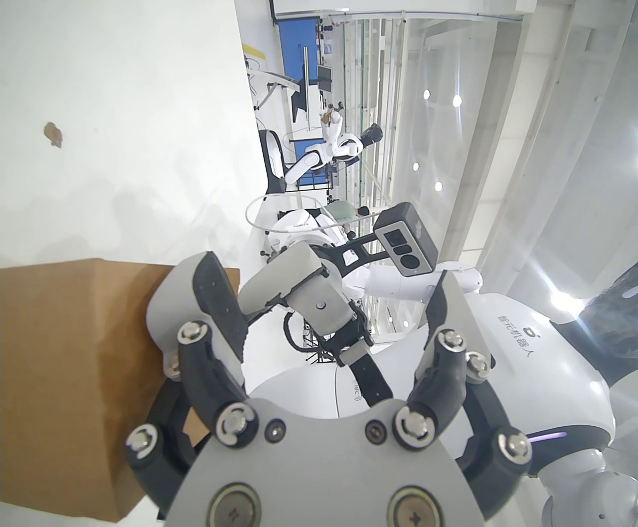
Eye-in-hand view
Query: Which is nearer to the camera, would you say: the surface at (460, 42) or the carton at pixel (75, 375)?
Result: The carton at pixel (75, 375).
Query: How far is the surface at (495, 47) away from the surface at (115, 329)? No need to be exact.
Result: 6.1m.
Query: Verify: the surface at (495, 47) has smaller depth from the camera than the surface at (564, 465). (Y/N)
Result: N.
Query: Of the surface at (115, 329) and the surface at (583, 230), which is a longer way from the camera?
Result: The surface at (583, 230).
